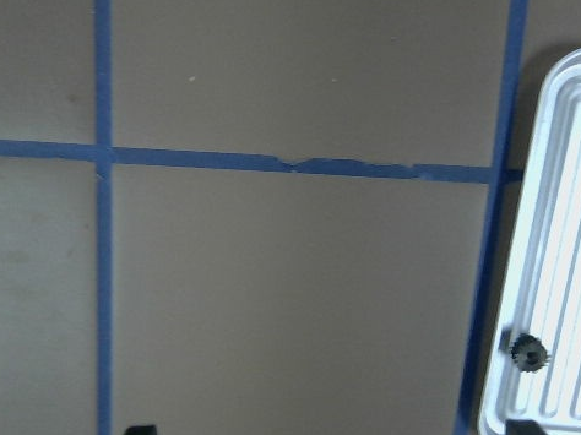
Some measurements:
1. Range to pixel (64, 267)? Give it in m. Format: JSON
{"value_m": 0.366}
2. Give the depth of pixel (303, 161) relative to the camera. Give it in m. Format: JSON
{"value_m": 0.349}
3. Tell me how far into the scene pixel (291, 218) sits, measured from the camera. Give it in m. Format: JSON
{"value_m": 0.356}
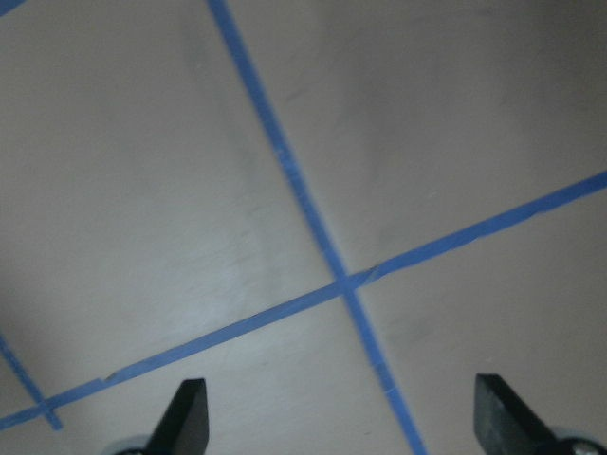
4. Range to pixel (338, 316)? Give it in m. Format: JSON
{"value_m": 0.294}
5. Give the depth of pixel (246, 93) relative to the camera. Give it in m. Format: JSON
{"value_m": 0.258}
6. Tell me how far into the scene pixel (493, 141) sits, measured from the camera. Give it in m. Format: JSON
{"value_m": 0.257}
